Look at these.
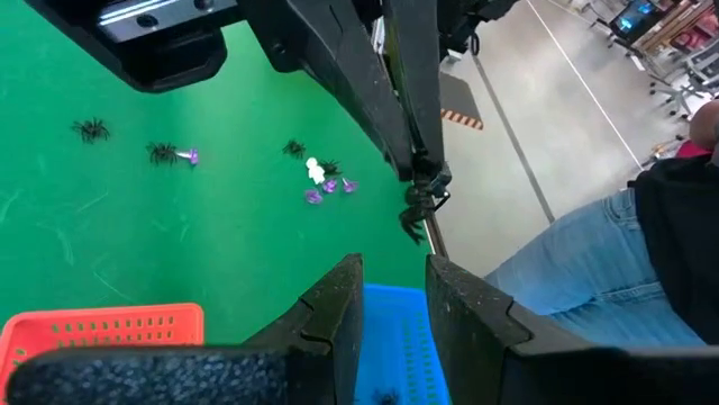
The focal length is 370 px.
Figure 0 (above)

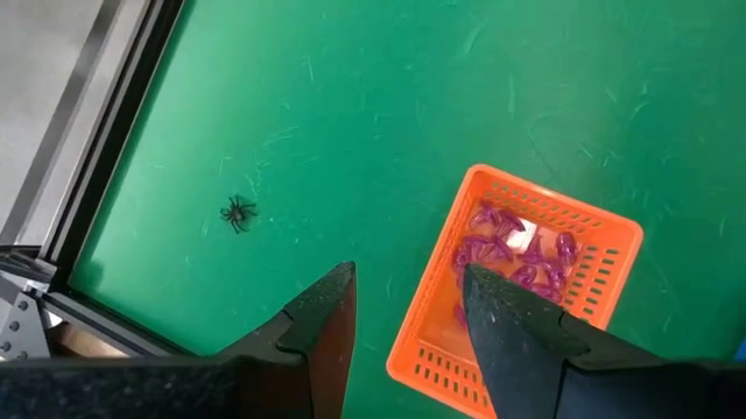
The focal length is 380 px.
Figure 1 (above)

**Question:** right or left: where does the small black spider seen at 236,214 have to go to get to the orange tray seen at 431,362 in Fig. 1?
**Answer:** Right

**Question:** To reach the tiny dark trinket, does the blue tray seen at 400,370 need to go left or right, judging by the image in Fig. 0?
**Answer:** Left

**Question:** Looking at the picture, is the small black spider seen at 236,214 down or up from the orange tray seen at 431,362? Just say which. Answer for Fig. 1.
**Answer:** Up

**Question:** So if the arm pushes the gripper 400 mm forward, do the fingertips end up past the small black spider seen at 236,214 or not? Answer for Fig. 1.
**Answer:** Yes

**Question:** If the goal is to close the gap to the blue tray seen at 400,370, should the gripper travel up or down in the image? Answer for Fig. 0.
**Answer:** Down

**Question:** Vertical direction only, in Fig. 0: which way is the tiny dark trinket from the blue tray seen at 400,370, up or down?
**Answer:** Up

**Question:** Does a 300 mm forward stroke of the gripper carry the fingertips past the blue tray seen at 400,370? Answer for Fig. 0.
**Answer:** Yes

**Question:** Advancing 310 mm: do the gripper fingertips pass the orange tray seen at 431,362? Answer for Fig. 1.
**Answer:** Yes

